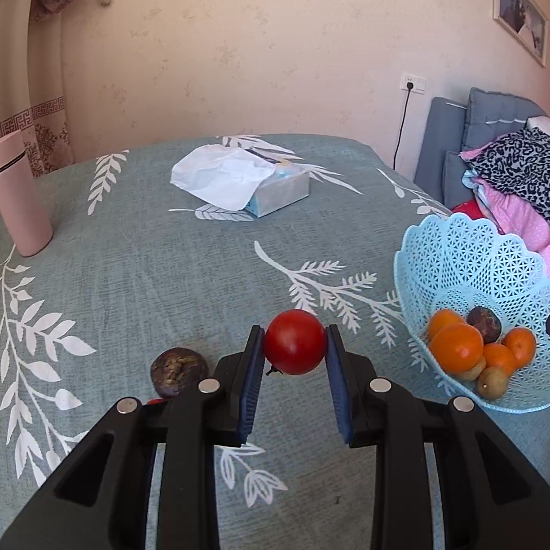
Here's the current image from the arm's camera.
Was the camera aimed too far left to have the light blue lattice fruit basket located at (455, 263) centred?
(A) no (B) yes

B

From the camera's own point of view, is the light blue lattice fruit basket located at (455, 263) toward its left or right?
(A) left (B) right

B

